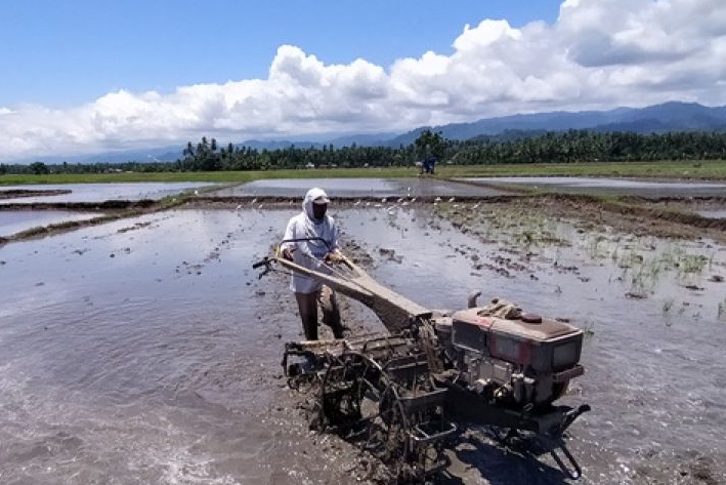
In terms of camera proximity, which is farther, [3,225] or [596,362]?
[3,225]

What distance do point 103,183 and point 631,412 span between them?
6502 centimetres

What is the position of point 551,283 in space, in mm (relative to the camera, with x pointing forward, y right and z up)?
(12522, 3847, -918)

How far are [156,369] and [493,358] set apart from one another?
15.9 ft

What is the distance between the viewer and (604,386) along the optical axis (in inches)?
278

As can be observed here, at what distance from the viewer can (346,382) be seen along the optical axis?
552 cm

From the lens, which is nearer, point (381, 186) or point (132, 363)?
point (132, 363)

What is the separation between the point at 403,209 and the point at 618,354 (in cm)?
2112

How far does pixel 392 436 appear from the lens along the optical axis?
4.67 m

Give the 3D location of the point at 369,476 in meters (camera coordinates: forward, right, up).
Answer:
(4.81, 0.04, -2.04)

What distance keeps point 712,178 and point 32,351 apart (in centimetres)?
4560

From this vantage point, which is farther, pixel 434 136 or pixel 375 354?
pixel 434 136

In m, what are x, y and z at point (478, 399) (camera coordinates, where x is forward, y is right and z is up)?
(4.82, 0.94, -1.33)

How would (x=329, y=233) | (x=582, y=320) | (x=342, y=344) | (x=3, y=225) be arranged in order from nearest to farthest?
(x=342, y=344)
(x=329, y=233)
(x=582, y=320)
(x=3, y=225)

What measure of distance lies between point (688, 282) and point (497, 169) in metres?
56.6

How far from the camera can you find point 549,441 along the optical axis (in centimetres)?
553

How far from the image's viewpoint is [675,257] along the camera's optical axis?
610 inches

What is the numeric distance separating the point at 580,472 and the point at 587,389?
222 centimetres

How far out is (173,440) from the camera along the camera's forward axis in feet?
18.0

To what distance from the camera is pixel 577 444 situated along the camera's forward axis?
5622mm

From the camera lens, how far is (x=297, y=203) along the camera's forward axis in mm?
32270

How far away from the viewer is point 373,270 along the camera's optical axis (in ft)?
45.6

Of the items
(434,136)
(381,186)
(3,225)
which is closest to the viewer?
(3,225)
